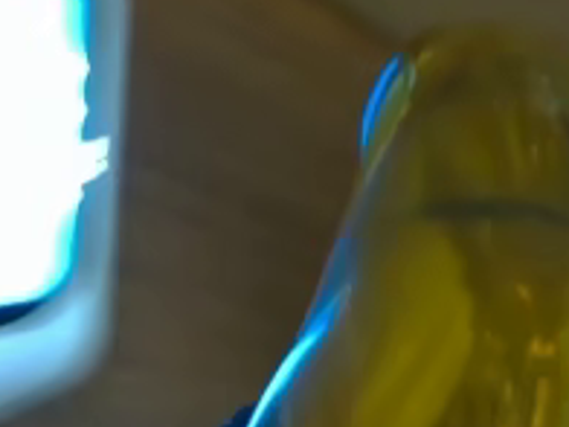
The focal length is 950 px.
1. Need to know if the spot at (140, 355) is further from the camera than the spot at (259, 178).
No.
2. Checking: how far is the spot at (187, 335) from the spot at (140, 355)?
About 1.9 centimeters, straight-line.
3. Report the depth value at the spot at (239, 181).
I'd estimate 35.7 centimeters.
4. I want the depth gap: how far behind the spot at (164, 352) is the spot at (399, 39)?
by 11.3 centimeters
